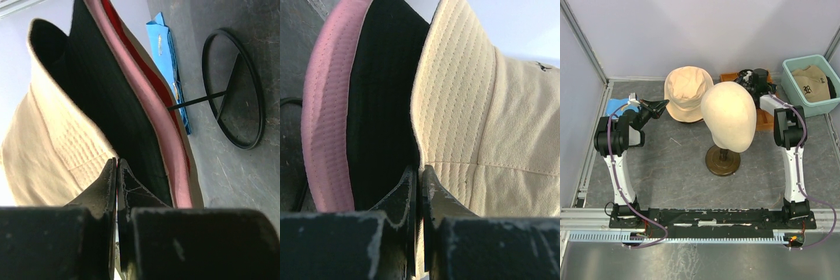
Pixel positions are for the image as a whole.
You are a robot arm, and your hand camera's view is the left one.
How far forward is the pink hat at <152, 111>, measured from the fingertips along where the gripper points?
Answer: 2.4 centimetres
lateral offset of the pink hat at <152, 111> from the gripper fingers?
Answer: 2.3 centimetres to the right
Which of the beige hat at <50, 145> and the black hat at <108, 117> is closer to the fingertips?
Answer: The black hat
